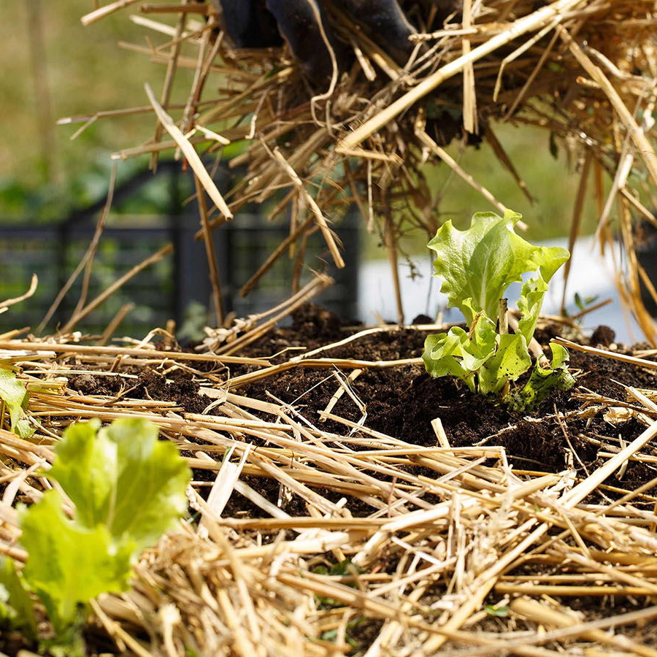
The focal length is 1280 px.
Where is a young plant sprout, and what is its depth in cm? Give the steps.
Position in the image: (490, 313)
Endpoints: (478, 212), (512, 408)
Size in the image = √((512 − 478)² + (408 − 212)²) = 199 px
Physical size ≈ 11.7 cm
Distance from the camera = focal length × physical size / size in the image = 1280 × 11.7 / 199 = 75.3 cm
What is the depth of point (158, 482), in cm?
58.9
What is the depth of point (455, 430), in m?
0.738
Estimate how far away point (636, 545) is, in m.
0.644
